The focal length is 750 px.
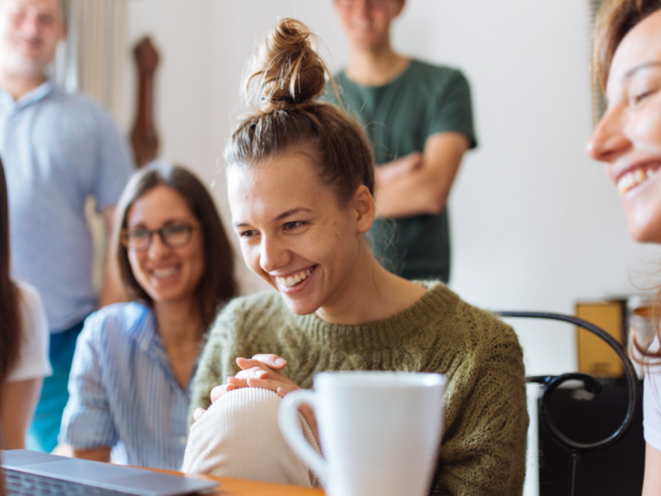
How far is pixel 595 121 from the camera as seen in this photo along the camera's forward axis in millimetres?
910

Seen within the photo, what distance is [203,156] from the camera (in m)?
4.10

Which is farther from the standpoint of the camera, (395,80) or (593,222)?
(593,222)

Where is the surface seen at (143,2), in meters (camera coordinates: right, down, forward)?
(-0.95, -1.25, 3.77)

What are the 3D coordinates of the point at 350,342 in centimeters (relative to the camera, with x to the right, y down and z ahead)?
(3, 16, 126)

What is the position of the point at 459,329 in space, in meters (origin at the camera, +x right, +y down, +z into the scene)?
(0.21, 0.13, 1.21)

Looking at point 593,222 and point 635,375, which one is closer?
point 635,375

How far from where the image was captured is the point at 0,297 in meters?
1.76

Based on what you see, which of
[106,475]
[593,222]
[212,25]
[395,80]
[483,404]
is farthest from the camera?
[212,25]

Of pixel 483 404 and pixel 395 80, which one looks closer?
pixel 483 404

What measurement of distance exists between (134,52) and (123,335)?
89.8 inches

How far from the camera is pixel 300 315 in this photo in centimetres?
135

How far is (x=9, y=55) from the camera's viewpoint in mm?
2551

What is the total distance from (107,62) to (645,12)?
10.2ft

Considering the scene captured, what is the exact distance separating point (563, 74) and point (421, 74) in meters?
1.21

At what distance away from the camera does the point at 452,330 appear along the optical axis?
121cm

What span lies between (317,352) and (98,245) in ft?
8.01

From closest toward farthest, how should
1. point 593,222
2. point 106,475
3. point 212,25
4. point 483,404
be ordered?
point 106,475 → point 483,404 → point 593,222 → point 212,25

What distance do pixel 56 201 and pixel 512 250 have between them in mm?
1896

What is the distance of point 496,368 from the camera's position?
45.2 inches

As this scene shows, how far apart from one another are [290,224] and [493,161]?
229 centimetres

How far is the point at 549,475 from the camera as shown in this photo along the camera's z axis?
1242 mm

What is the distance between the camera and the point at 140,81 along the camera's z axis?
3.71 m
